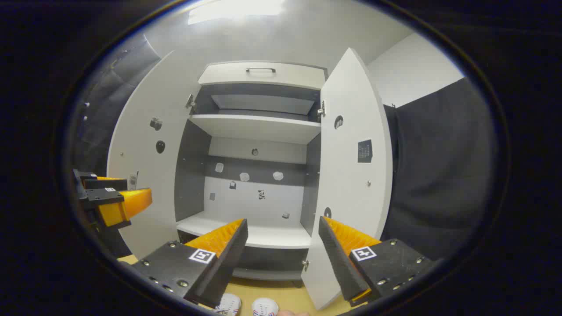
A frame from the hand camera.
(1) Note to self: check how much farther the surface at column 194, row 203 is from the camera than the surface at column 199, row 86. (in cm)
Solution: The surface at column 194, row 203 is farther from the camera than the surface at column 199, row 86 by 11.2 cm.
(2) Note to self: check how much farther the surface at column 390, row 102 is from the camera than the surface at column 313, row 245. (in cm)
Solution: The surface at column 390, row 102 is farther from the camera than the surface at column 313, row 245 by 29.2 cm.
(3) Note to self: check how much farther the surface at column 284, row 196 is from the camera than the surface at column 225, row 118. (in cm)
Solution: The surface at column 284, row 196 is farther from the camera than the surface at column 225, row 118 by 25.4 cm.
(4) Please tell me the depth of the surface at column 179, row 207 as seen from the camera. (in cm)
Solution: The surface at column 179, row 207 has a depth from the camera of 41.8 cm.
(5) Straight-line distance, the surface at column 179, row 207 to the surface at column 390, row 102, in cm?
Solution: The distance from the surface at column 179, row 207 to the surface at column 390, row 102 is 134.3 cm.
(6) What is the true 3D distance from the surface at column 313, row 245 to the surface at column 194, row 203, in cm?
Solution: Between the surface at column 313, row 245 and the surface at column 194, row 203, the distance is 53.9 cm.
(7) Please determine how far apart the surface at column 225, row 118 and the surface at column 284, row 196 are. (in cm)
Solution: The 3D distance between the surface at column 225, row 118 and the surface at column 284, row 196 comes to 49.3 cm.
